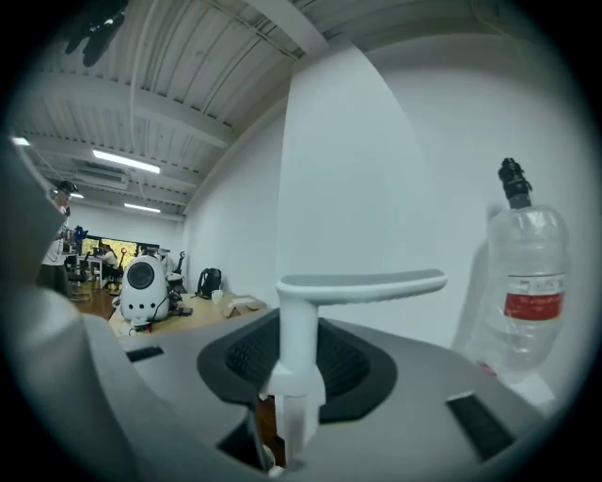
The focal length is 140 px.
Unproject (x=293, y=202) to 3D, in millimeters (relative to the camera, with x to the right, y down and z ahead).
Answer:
(-25, -130, 524)

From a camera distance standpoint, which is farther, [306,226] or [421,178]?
[306,226]

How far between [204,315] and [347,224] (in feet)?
3.654

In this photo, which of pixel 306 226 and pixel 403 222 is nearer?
pixel 403 222

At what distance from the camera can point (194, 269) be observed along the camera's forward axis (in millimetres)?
2326

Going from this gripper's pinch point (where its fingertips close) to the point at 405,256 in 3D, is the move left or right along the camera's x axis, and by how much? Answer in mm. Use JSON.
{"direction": "right", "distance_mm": 247}

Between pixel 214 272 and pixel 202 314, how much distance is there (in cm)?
55.0

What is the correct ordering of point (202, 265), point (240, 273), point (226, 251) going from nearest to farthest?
point (240, 273), point (226, 251), point (202, 265)

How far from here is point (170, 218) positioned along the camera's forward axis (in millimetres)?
3751

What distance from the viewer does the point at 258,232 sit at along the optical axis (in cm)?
107.2

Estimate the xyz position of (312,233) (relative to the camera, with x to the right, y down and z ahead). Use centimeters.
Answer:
(4.2, -1.1, 44.9)

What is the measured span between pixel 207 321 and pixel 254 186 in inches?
44.51

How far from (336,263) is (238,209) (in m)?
1.254

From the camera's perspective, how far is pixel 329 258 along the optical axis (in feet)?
1.311

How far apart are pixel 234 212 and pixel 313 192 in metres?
1.185

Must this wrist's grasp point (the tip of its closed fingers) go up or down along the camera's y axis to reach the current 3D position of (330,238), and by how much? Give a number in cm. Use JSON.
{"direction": "up", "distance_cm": 4.9}

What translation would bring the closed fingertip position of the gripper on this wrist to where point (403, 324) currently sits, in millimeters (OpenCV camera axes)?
(245, 145, 143)

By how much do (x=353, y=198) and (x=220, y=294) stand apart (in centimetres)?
132.8

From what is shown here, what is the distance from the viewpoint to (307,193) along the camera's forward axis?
1.593 ft

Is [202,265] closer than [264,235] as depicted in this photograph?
No

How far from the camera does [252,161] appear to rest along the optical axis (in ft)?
4.373

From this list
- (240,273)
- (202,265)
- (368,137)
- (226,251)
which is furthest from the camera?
(202,265)

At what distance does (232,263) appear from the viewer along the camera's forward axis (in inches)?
50.61

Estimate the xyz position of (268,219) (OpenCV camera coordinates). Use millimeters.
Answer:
(-225, -127, 1007)

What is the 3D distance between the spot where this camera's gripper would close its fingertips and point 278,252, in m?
0.440

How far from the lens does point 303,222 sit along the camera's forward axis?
479mm

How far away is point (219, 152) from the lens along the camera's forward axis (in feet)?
6.987
